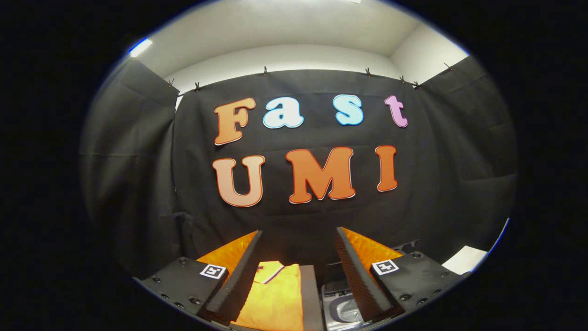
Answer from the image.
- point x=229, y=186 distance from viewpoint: 84.5 cm
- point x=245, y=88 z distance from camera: 94.1 cm
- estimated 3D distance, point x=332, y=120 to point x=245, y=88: 67.7 cm
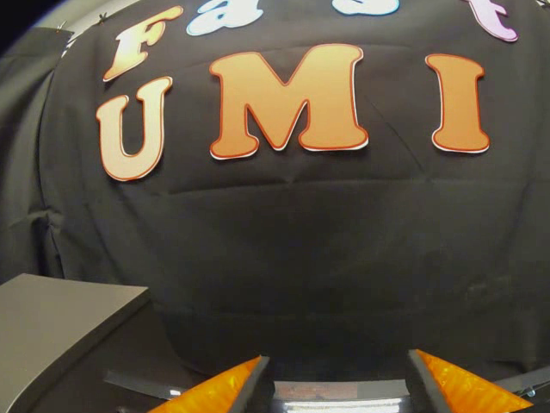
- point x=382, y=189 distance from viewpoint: 61.3 cm
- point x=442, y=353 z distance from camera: 63.3 cm
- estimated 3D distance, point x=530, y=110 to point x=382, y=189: 53.1 cm
